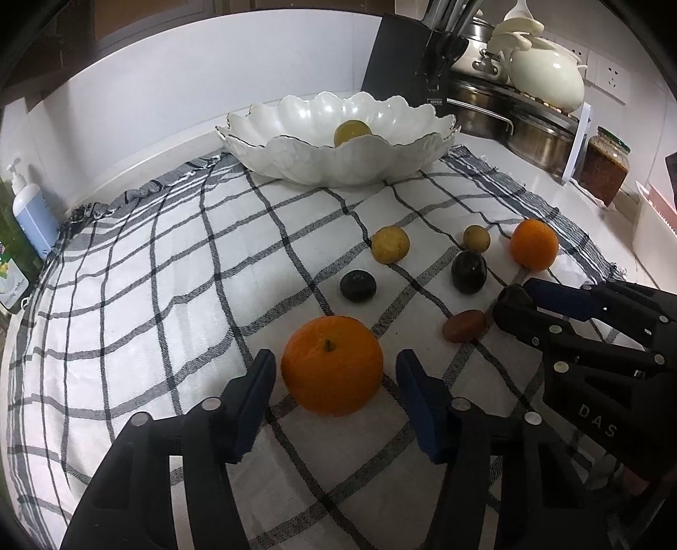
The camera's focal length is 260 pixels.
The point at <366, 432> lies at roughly 11 centimeters from the camera.
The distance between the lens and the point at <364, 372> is 10 centimeters.
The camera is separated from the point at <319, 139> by 33 centimeters.
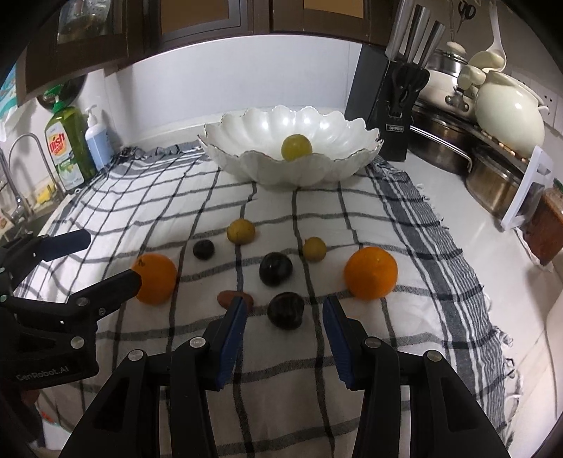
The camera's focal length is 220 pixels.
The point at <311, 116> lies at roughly 39 centimeters from the camera.
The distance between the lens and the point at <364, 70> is 29 centimeters.
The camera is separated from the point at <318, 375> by 13 centimeters.
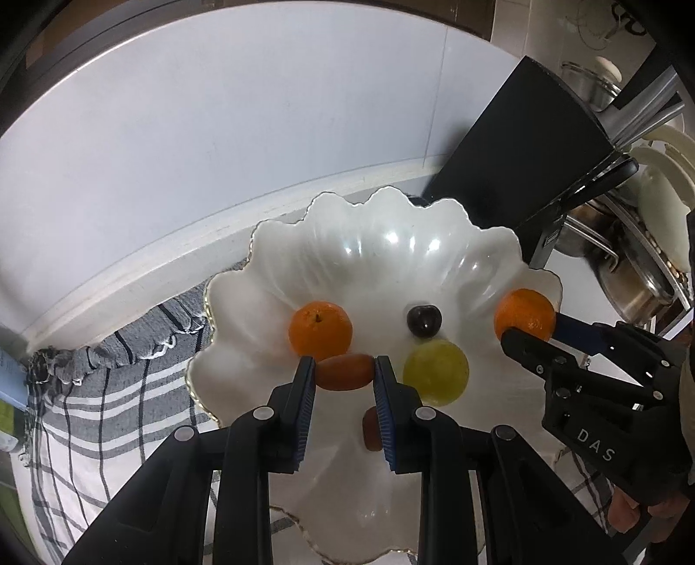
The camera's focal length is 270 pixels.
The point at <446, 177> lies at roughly 26 centimeters from the camera.
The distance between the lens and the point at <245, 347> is 17 centimeters.
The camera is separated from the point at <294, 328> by 18 centimeters.
